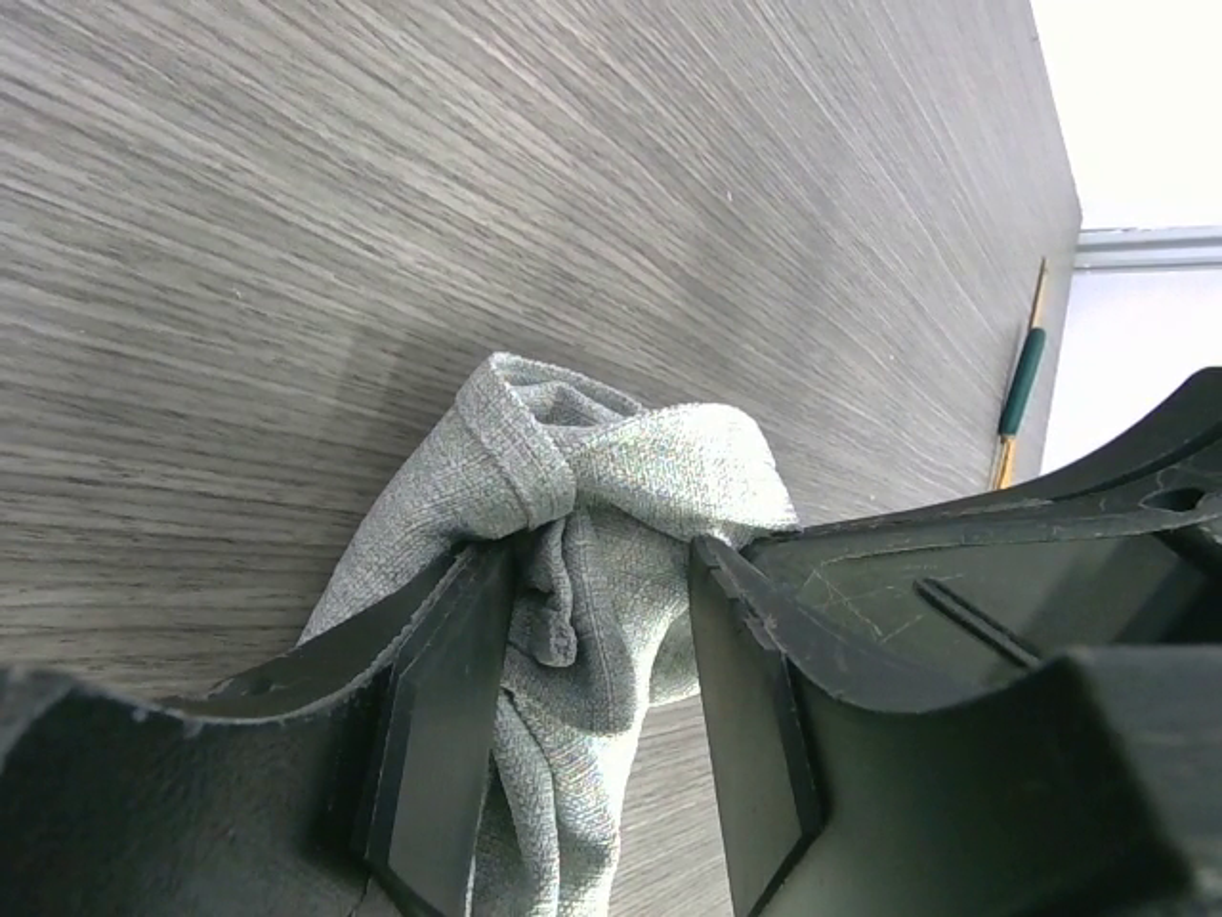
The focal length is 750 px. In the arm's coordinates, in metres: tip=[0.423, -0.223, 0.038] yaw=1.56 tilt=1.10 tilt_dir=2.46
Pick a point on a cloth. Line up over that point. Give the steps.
Cloth: at (541, 449)
Spot straight below the gripper: (596, 554)
Gap right in the image ≈ -0.021 m
Gap up in the image ≈ 0.023 m
Image right, in the arm's axes = (cos(yaw), sin(yaw)) = (cos(1.56), sin(1.56)) = (0.011, 1.000)
Image up, in the arm's axes = (-sin(yaw), cos(yaw)) = (-1.000, 0.011)
Move = gap right × image right + gap up × image up = -0.021 × (0.011, 1.000) + 0.023 × (-1.000, 0.011) = (-0.023, -0.021) m
Target = tip + move = (0.423, -0.223) + (-0.023, -0.021) = (0.400, -0.244) m
Distance to move = √((-0.023)² + (-0.021)²) = 0.031 m
Already lined up (within 0.02 m)? 0.031 ≥ 0.02, so no
